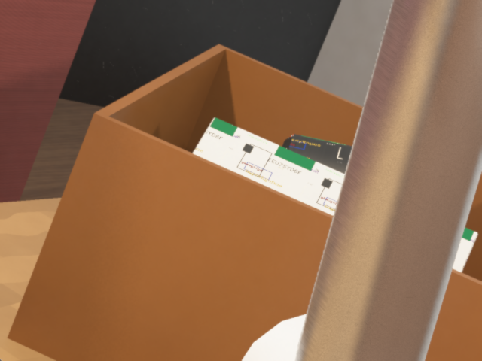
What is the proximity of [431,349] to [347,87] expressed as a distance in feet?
13.692

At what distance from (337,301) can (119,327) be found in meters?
0.315

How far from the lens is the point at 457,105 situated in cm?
95.5

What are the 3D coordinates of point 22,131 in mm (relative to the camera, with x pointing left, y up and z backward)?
(215, 48, -1885)

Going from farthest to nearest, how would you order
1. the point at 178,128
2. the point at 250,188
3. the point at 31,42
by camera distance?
the point at 31,42
the point at 178,128
the point at 250,188

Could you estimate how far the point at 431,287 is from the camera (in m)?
0.997

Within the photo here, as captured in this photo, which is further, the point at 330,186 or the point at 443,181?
the point at 330,186

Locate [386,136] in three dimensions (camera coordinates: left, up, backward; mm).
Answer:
(-74, 22, -969)

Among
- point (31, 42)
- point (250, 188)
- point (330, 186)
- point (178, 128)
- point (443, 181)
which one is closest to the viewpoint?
point (443, 181)

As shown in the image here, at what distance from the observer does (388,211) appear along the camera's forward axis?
97.7 cm

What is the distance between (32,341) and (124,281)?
79 mm

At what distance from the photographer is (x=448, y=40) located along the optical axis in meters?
0.944

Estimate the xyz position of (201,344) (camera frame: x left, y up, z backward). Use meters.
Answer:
(0.026, -0.110, -1.276)

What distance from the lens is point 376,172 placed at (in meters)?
0.976

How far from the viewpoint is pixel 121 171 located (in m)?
1.265

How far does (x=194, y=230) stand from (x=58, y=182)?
3.101 meters

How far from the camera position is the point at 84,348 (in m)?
1.293

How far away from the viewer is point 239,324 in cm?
126.9

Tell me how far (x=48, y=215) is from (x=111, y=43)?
350.7cm

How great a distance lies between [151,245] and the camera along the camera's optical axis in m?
1.271

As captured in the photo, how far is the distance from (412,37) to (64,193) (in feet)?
1.282

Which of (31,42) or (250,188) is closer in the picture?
(250,188)

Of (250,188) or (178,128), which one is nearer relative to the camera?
(250,188)
